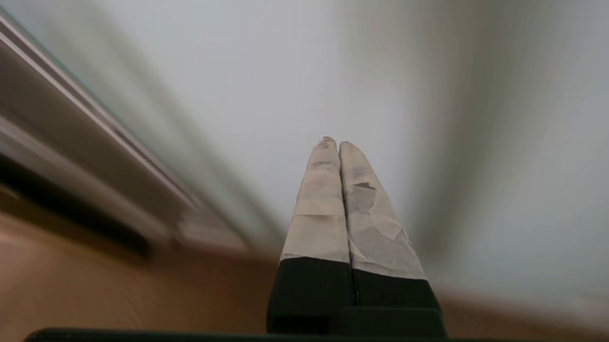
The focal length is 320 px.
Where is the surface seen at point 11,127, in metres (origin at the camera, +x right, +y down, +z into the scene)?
(-0.526, -0.079, 0.575)

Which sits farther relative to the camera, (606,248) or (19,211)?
(19,211)

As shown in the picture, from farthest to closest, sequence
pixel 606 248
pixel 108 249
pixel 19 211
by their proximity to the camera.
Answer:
pixel 108 249
pixel 19 211
pixel 606 248

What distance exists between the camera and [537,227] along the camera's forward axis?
44.5 cm

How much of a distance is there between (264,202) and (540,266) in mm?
503

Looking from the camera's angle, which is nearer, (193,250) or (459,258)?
(459,258)

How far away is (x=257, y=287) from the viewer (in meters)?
1.015

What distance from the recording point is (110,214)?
2.850ft

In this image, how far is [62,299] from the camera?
3.615 ft

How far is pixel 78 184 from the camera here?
28.64 inches

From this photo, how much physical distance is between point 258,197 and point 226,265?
53.9 centimetres

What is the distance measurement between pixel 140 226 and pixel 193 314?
0.320m

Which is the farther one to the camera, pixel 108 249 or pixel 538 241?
pixel 108 249

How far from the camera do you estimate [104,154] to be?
75.4 centimetres

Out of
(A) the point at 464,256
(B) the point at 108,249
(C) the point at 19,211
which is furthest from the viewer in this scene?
(B) the point at 108,249

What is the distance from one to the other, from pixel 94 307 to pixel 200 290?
367 millimetres

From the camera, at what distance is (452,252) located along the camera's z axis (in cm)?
58.7

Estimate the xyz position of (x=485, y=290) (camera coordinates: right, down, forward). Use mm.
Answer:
(398, 263, 702)

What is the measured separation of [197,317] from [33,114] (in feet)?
2.312

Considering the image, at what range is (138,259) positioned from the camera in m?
1.108

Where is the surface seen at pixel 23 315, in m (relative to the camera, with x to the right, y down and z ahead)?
(-0.955, 0.490, 1.093)

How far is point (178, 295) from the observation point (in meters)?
1.042

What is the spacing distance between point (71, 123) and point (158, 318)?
66.0cm
